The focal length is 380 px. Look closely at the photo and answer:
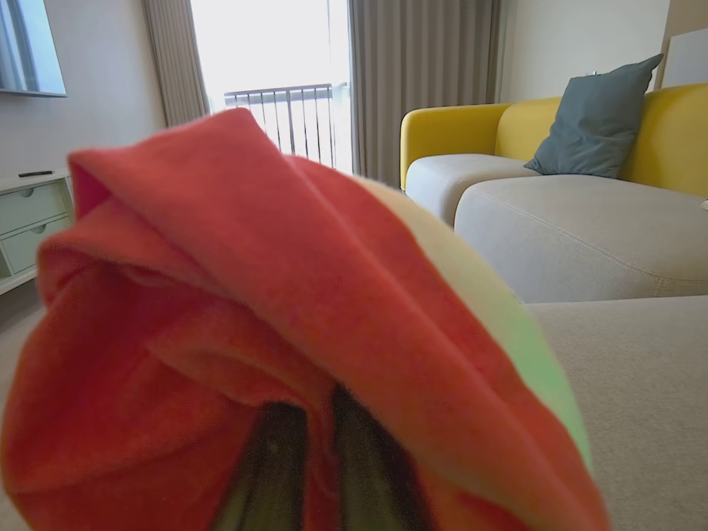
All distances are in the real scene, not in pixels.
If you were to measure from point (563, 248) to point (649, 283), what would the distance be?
222 millimetres

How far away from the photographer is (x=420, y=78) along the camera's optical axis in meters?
3.130

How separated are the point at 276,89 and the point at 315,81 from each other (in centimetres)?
34.6

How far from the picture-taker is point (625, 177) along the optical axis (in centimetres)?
138.4

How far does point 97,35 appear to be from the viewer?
2201mm

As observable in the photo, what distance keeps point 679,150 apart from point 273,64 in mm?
2927

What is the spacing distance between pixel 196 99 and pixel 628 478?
3462 mm

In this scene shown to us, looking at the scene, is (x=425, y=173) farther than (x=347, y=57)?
No

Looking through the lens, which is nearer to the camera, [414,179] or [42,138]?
[42,138]

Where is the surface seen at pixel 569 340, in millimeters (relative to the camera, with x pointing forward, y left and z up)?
(431, -231, -82)

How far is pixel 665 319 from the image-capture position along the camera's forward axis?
45.9cm

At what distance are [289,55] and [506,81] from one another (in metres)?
1.735

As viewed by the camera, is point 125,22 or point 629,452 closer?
point 629,452

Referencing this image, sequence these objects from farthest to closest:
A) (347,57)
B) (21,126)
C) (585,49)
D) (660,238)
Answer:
(347,57) > (585,49) > (21,126) > (660,238)

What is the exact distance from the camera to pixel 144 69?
275.8 cm

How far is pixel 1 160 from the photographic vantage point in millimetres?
1521

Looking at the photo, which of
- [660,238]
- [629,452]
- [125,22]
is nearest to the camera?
[629,452]

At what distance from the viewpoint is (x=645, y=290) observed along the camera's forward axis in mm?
655

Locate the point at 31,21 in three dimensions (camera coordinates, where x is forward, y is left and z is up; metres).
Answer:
(1.625, 1.520, 1.161)

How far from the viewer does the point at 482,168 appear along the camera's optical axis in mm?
1752

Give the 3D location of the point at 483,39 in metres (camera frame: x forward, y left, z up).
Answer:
(3.043, -1.001, 1.752)

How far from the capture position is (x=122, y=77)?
246.7 cm

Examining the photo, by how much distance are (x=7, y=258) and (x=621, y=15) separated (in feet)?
9.024
